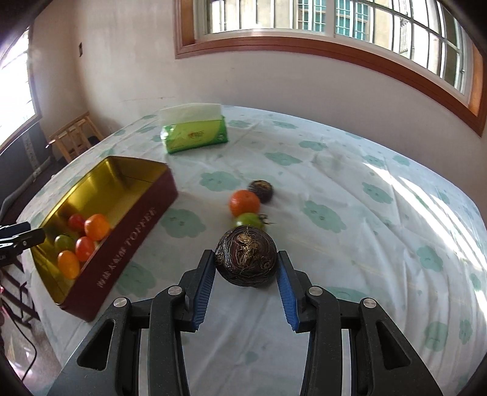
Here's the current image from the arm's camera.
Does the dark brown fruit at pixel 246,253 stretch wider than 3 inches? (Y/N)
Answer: N
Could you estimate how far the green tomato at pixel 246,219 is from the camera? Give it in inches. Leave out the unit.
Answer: 8
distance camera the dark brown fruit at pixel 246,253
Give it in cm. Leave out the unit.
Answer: 10
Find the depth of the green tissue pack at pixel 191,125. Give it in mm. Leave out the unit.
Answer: 336
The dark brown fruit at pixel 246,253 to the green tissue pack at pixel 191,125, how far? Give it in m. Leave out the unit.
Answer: 0.31
